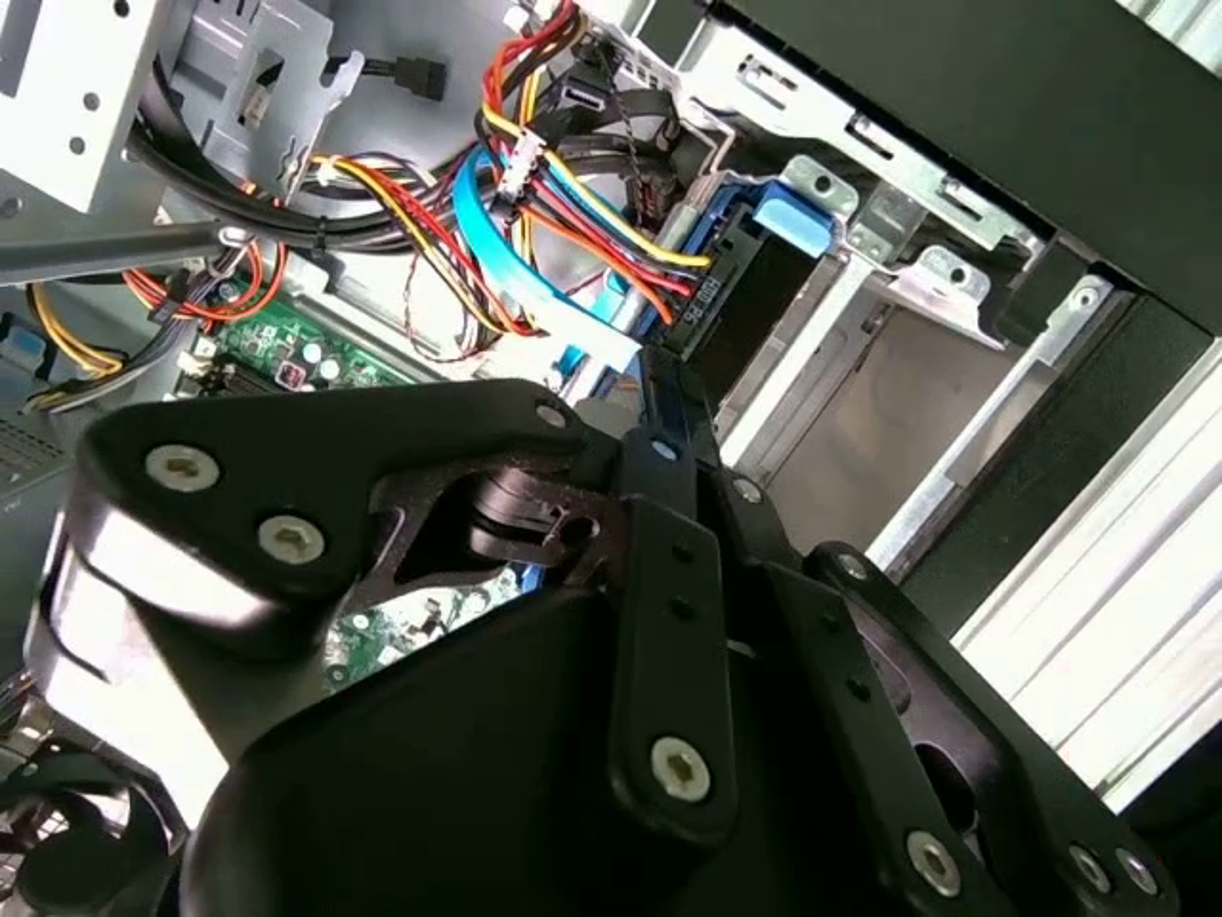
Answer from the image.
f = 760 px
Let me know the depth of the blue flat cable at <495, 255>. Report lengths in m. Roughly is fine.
0.17 m
